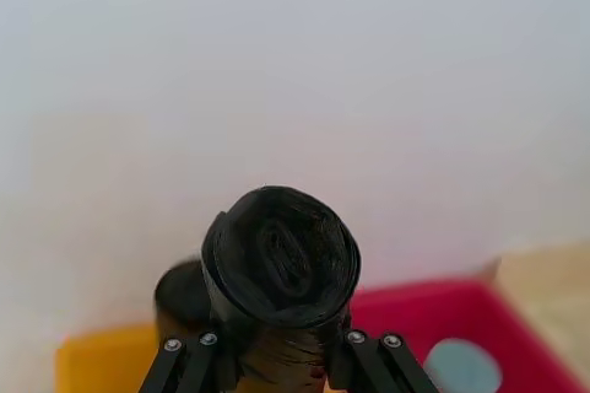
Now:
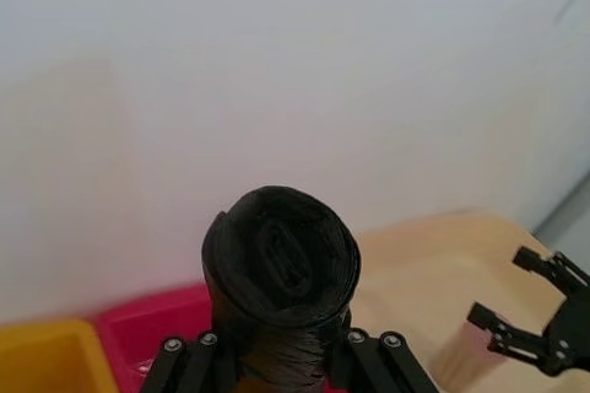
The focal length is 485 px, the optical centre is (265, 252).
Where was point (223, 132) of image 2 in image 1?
[407, 150]
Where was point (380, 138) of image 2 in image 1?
[555, 151]
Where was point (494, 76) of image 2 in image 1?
out of view
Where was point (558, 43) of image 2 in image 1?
out of view
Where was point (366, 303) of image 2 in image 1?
[551, 328]
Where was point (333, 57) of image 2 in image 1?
[503, 77]
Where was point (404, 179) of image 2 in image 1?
[584, 194]
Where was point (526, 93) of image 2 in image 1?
out of view
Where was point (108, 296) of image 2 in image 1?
hidden
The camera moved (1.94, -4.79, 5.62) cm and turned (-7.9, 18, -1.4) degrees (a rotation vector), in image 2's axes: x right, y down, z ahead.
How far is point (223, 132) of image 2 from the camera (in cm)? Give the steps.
Same point in image 1: (407, 150)
Lens distortion: small
Corrected for the turn = (407, 150) rotated by (7.9, -18, 1.4) degrees = (256, 85)
Parallax in y = 85 - 132 = -47 px
Pixels from centre = 85 - 252 = -167 px
Depth = (focal length × move down - pixels from centre × move ahead) / parallax = (485 × (-4.79) - (-167) × 5.62) / (-47) = (-2323.15 - (-938.54)) / (-47) = -1384.61 / (-47) = 29.5 cm
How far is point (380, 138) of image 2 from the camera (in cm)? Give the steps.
Same point in image 1: (555, 151)
Lens distortion: small
Corrected for the turn = (555, 151) rotated by (7.9, -18, 1.4) degrees = (385, 100)
Parallax in y = 100 - 138 = -38 px
Pixels from centre = 100 - 252 = -152 px
Depth = (focal length × move down - pixels from centre × move ahead) / parallax = (485 × (-4.79) - (-152) × 5.62) / (-38) = (-2323.15 - (-854.24)) / (-38) = -1468.91 / (-38) = 38.7 cm
